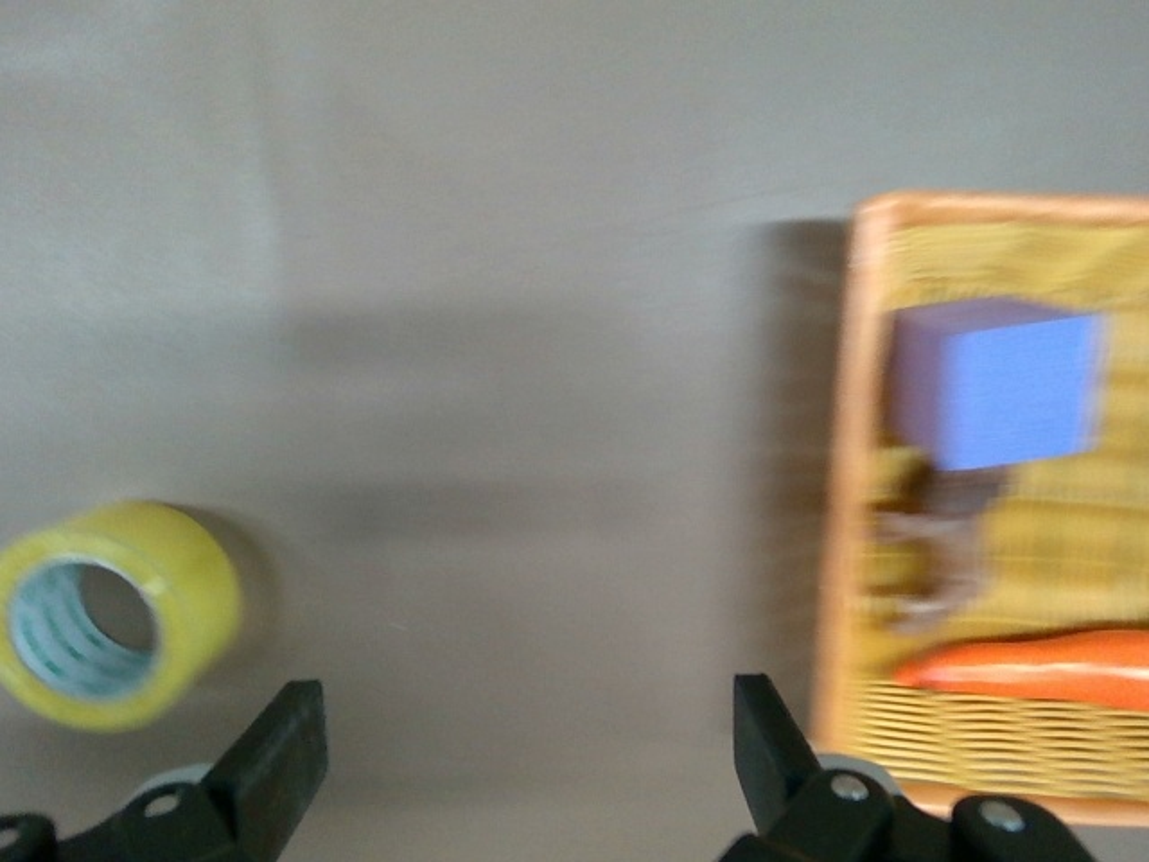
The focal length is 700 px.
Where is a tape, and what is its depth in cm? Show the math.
Position in the image: (69, 672)
Edges: (120, 505), (120, 730)
Size in pixels = 730 - 505 = 225 px
True size ≈ 11.2 cm
Depth = focal length * true size / size in pixels = 700 * 11.2 / 225 = 34.8 cm
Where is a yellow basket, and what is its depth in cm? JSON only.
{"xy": [1067, 537], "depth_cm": 36.5}
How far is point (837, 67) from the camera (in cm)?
33.3
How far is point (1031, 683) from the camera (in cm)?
35.7
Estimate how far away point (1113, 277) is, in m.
0.314
